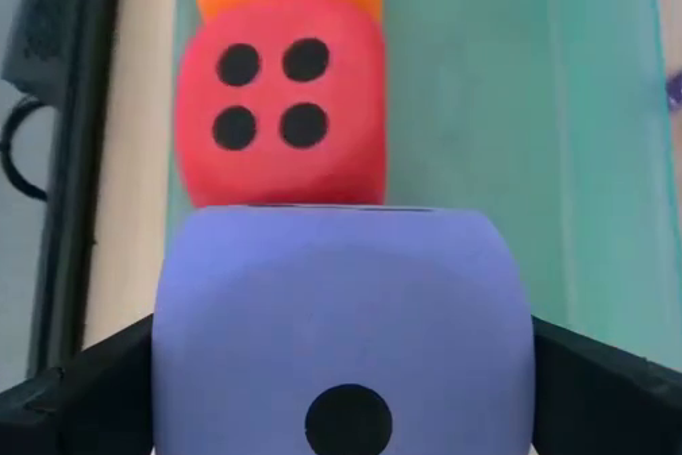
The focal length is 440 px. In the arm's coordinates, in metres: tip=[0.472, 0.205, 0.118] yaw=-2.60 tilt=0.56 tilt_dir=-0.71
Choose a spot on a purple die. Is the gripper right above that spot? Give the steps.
Purple die: pixel (346, 357)
Where the gripper would land: (337, 324)
Offset right in the image ~ 0.006 m
Offset up in the image ~ -0.006 m
Image right, in the arm's axes = (cos(yaw), sin(yaw)) = (cos(-2.60), sin(-2.60)) = (-0.857, -0.516)
Image up, in the arm's axes = (-sin(yaw), cos(yaw)) = (0.516, -0.857)
Move = offset right * image right + offset up * image up = 0.006 * (-0.857, -0.516) + (-0.006) * (0.516, -0.857) = (-0.008, 0.002) m
Target = tip + move = (0.472, 0.205) + (-0.008, 0.002) = (0.464, 0.207) m
Length of the move = sqrt((-0.008)**2 + 0.002**2) = 0.008 m
Lined up (within 0.02 m)? 0.008 < 0.02, so yes
